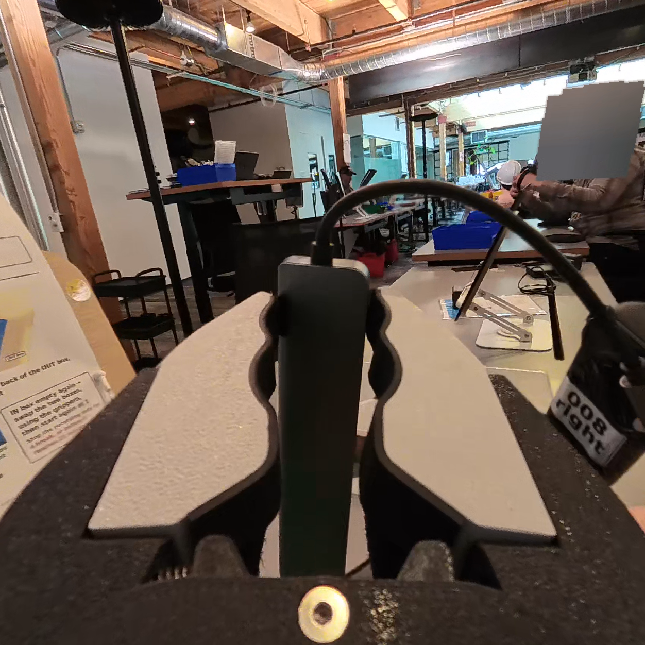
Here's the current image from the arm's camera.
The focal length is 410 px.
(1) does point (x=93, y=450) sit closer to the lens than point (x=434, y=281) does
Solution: yes
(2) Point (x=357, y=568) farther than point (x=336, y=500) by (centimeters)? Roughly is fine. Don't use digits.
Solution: twenty-six centimetres
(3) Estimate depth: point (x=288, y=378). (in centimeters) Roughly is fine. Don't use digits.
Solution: fourteen centimetres
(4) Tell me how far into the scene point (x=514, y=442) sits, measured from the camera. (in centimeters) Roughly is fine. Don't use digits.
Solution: eight centimetres
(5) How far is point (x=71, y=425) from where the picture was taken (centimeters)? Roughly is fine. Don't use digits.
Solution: thirty-nine centimetres
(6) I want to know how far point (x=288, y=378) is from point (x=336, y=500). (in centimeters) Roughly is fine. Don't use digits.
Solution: five centimetres
